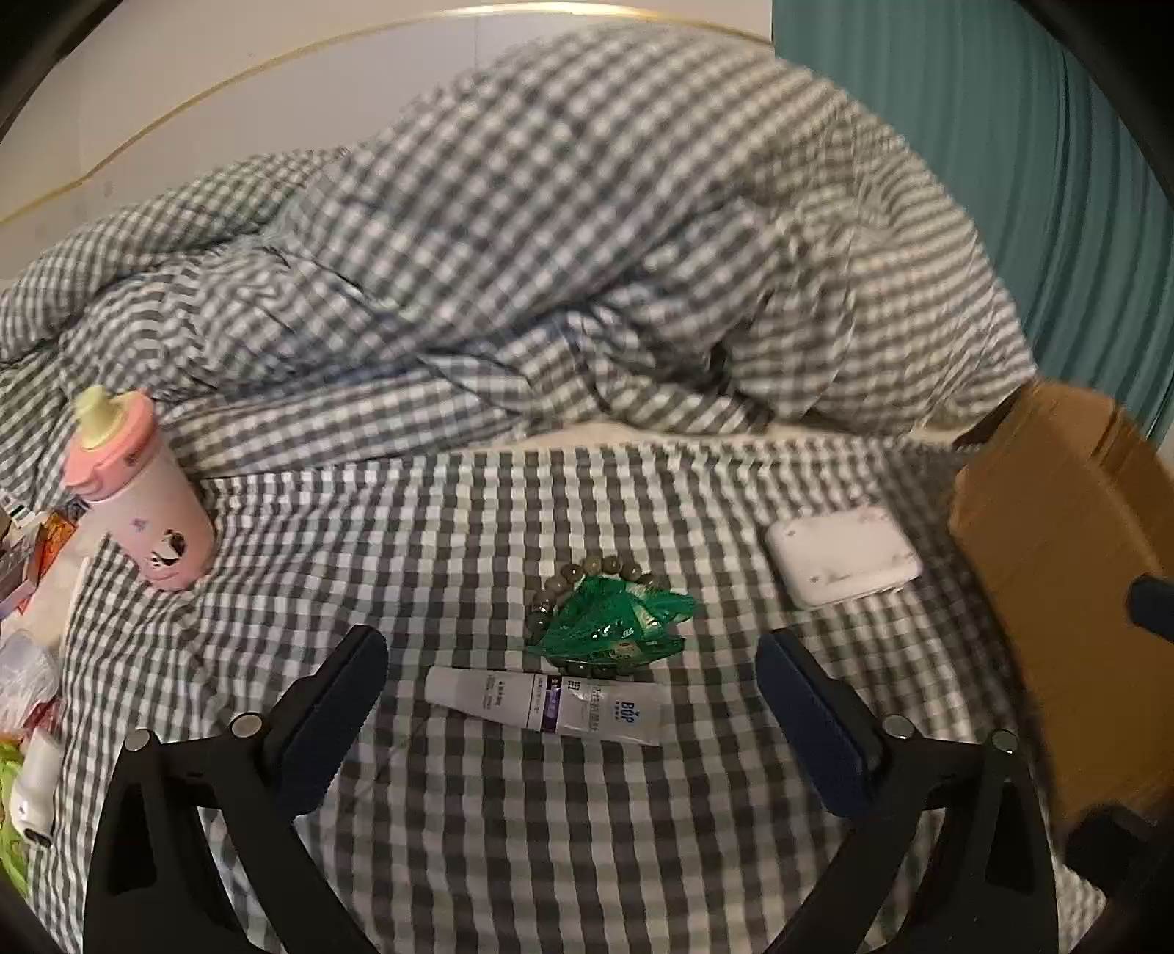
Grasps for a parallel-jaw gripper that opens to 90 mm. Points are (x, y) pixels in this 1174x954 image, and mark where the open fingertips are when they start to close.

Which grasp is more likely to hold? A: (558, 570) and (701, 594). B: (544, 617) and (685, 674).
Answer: B

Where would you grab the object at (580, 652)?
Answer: [[571, 701], [643, 570]]

